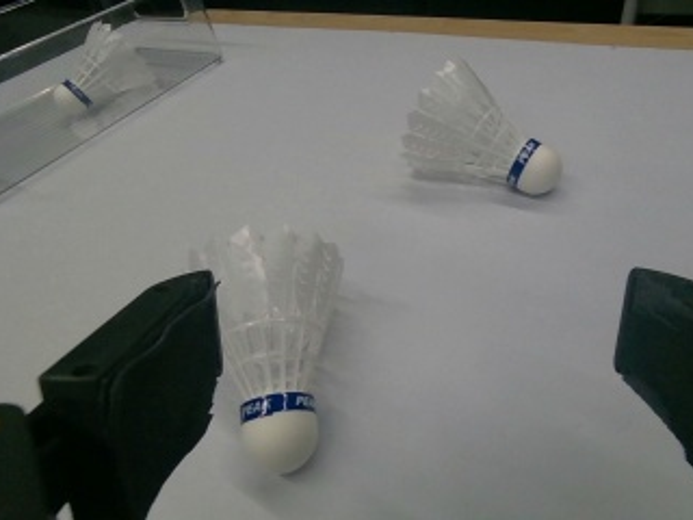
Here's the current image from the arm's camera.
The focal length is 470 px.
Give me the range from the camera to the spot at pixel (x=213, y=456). Close to 17.7 centimetres.
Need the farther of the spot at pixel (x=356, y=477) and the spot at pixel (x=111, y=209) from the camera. The spot at pixel (x=111, y=209) is more distant.
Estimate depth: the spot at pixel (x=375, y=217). 25.7 centimetres.
